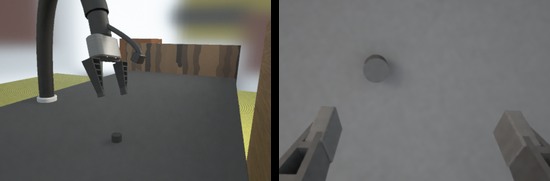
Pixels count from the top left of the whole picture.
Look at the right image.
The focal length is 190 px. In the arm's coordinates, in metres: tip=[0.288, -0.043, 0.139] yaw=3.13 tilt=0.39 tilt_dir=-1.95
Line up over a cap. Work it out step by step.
Cap: pixel (375, 68)
Going straight down, the gripper lands at: (392, 59)
Offset right in the picture ≈ -0.021 m
Offset up in the picture ≈ -0.006 m
Picture right, in the arm's axes = (cos(yaw), sin(yaw)) = (cos(3.13), sin(3.13)) = (-1.000, 0.012)
Picture up, in the arm's axes = (-sin(yaw), cos(yaw)) = (-0.012, -1.000)
Move = offset right * picture right + offset up * picture up = -0.021 * (-1.000, 0.012) + (-0.006) * (-0.012, -1.000) = (0.021, 0.006) m
New position = tip + move = (0.288, -0.043) + (0.021, 0.006) = (0.309, -0.037) m
Distance to move = sqrt(0.021^2 + 0.006^2) = 0.022 m
Lined up to begin with (within 0.02 m)? 0.022 >= 0.02, so no
